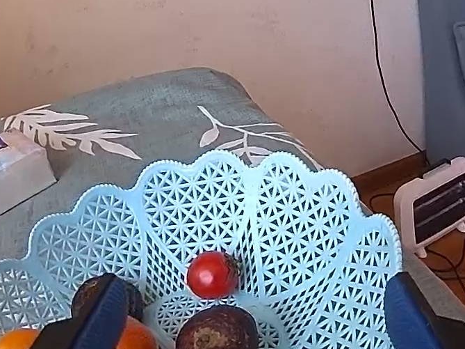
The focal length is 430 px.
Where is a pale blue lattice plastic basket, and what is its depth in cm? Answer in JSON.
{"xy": [320, 261], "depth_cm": 20.5}
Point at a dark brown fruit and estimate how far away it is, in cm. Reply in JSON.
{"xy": [219, 340], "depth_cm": 17.4}
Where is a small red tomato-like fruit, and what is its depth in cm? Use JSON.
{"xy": [212, 274], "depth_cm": 21.9}
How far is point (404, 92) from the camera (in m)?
1.465
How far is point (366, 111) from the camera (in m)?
1.441
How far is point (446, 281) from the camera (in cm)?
112.2
